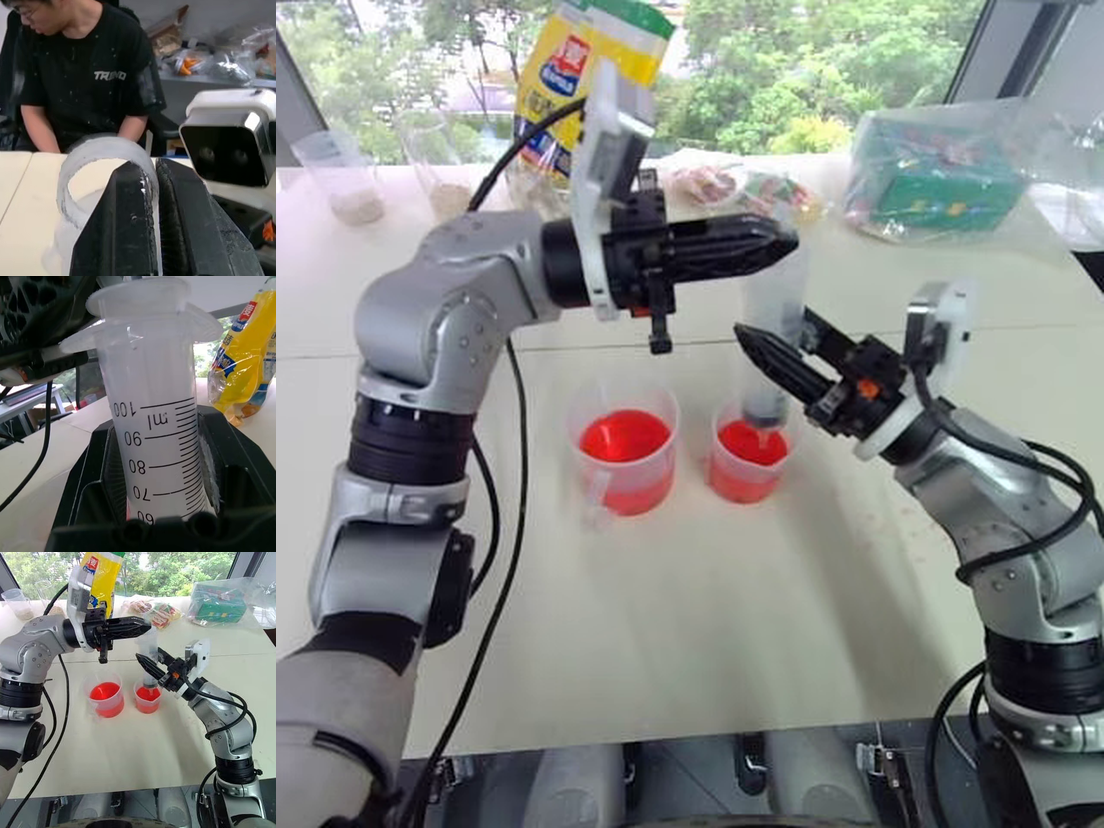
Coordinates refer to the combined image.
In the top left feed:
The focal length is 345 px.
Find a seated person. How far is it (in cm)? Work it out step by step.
Location: (77, 65)
Edge pixels: (20, 48), (139, 25)
Span in the image = √((139 - 20)² + (48 - 25)²) = 121 px
Real span ≈ 35.9 cm
Depth = focal length · real span / span in the image = 345 · 35.9 / 121 = 102.4 cm
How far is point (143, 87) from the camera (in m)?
1.012
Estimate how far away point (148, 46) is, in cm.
101.2
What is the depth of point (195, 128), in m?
0.174
